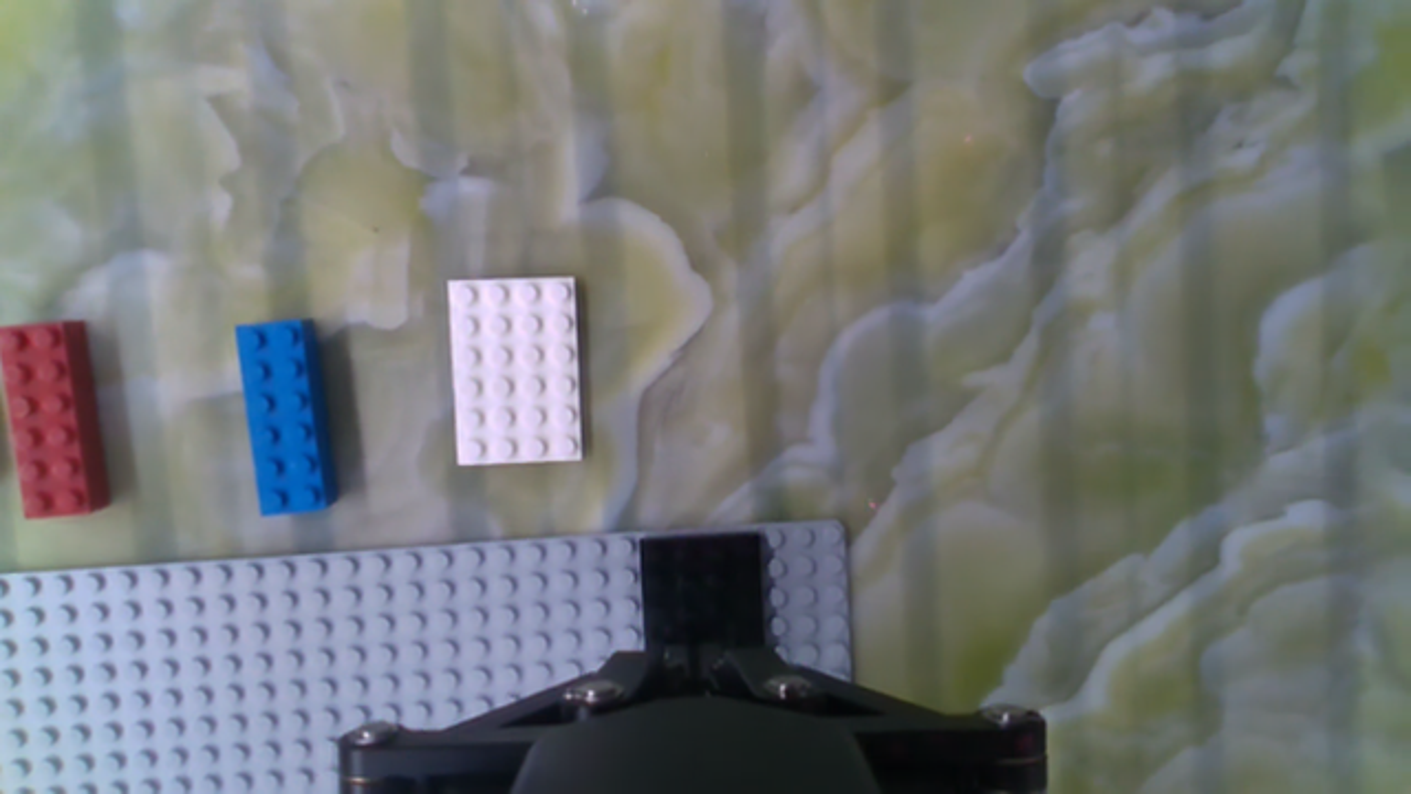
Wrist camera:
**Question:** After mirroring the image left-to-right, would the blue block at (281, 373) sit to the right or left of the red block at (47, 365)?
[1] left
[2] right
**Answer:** [1] left

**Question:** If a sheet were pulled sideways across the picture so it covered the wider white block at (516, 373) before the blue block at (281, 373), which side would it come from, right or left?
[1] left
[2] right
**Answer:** [2] right

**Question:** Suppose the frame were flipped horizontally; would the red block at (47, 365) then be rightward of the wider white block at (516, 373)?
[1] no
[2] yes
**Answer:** [2] yes

